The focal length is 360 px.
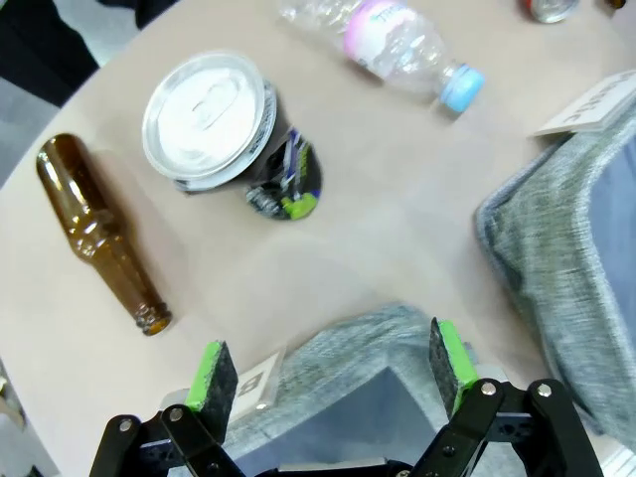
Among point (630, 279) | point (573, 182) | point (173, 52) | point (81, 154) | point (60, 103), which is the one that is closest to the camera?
point (573, 182)

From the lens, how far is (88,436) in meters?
0.264

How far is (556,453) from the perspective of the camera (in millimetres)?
62

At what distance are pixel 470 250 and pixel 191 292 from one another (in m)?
0.206

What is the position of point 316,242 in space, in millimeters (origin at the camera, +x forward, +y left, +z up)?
(250, 2, 1)

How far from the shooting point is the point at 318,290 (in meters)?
0.247

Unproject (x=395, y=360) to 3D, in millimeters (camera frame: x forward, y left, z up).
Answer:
(223, -49, -75)

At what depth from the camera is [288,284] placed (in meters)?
0.250

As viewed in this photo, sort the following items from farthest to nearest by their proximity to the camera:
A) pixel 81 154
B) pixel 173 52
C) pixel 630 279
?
pixel 173 52 > pixel 81 154 > pixel 630 279

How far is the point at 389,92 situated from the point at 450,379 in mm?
217

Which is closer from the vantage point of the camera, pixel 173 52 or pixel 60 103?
pixel 173 52

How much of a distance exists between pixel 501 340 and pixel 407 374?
7.2 cm

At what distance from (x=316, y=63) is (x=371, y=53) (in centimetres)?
6.6

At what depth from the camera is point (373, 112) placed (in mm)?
253

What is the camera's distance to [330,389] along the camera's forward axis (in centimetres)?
22.8

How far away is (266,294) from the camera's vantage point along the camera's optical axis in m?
0.252

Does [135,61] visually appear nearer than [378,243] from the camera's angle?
No

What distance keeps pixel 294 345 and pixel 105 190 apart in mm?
214

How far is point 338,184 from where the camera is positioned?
0.827 feet

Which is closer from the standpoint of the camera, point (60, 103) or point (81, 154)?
point (81, 154)

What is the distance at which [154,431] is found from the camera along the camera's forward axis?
88 mm

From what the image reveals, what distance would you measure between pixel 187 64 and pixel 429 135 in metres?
0.178

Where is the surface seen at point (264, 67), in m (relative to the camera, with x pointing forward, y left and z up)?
(0.270, 0.044, 0.146)
